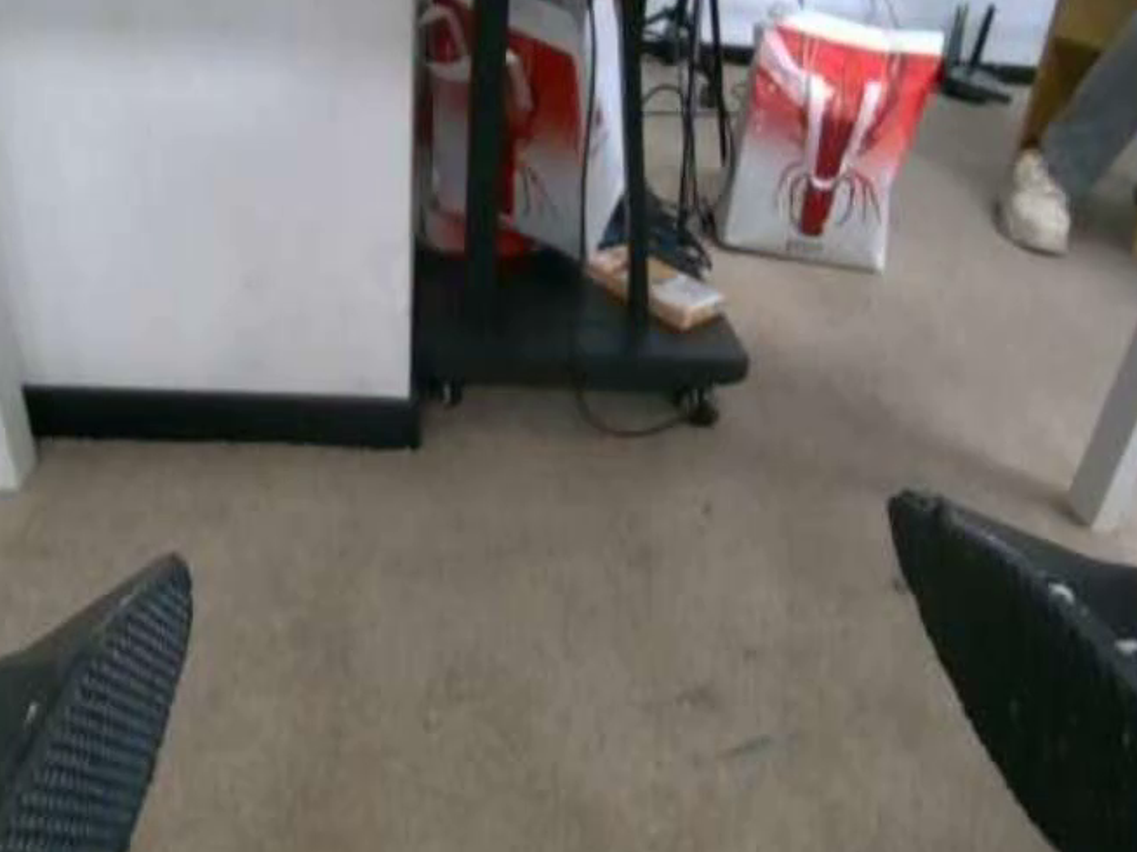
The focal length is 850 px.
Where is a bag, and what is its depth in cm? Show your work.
Pixel: (838, 89)
Edge pixels: (740, 119), (905, 154)
Apparent size = sqrt((905 - 740)**2 + (154 - 119)**2) = 169 px
Actual size ~ 27.1 cm
Distance = focal length * actual size / apparent size = 850 * 27.1 / 169 = 136.3 cm
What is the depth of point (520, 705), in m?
0.712
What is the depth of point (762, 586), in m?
0.843
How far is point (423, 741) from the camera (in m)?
0.678
